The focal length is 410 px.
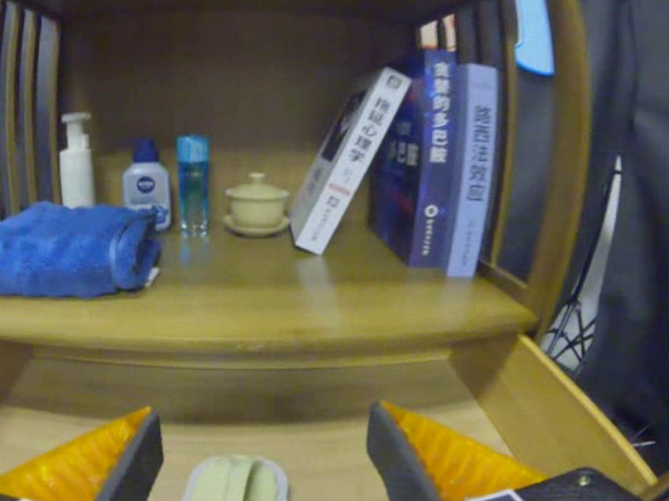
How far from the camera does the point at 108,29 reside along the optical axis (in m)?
0.447

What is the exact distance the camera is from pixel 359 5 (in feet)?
1.562

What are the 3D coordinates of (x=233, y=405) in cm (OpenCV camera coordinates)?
(-8.8, 16.4, 34.5)

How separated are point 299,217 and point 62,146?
34.4 cm

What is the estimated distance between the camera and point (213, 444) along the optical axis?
29.1 cm

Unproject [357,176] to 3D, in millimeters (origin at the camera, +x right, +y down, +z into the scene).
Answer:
(26, -92, 443)

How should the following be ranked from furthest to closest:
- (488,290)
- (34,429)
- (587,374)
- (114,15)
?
(587,374), (114,15), (488,290), (34,429)

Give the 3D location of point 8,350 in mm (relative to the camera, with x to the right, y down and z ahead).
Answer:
(-313, 113, 298)

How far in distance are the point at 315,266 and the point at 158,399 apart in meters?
0.220

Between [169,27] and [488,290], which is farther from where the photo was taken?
[169,27]

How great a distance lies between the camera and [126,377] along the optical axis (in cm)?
35.6

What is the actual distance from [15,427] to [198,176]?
38.3cm

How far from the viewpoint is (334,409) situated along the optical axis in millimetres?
357

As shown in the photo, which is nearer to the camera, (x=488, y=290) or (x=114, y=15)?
(x=488, y=290)

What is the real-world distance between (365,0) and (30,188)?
509 mm

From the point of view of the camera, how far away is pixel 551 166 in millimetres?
325

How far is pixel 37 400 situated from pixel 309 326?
272 mm

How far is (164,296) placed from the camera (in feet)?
1.068

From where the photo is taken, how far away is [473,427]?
1.132 ft

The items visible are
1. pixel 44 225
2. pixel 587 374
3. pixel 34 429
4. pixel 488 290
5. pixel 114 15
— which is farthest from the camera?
pixel 587 374

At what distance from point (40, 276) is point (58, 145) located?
297 mm

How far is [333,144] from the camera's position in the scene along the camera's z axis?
51.1 cm

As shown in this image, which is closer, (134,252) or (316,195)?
(134,252)
